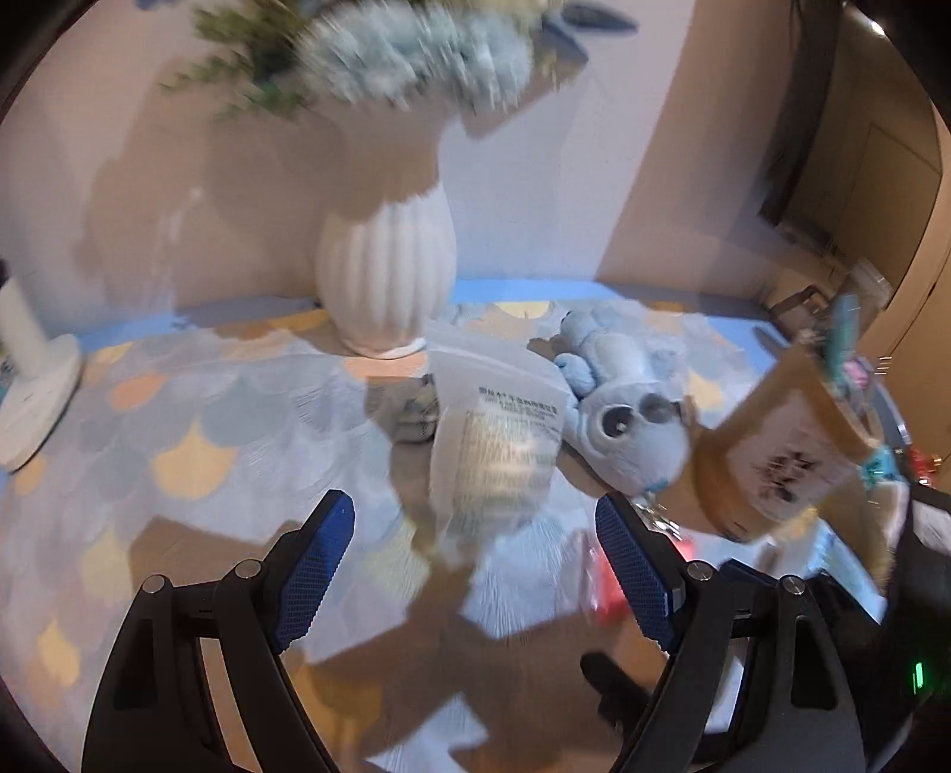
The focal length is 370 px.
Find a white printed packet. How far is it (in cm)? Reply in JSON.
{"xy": [503, 398], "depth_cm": 15.6}
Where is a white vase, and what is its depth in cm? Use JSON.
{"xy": [387, 239], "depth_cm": 17.5}
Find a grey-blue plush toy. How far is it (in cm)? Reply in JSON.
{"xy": [625, 425], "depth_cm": 17.9}
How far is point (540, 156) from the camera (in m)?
0.246
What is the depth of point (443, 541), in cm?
16.9
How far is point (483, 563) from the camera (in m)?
0.165
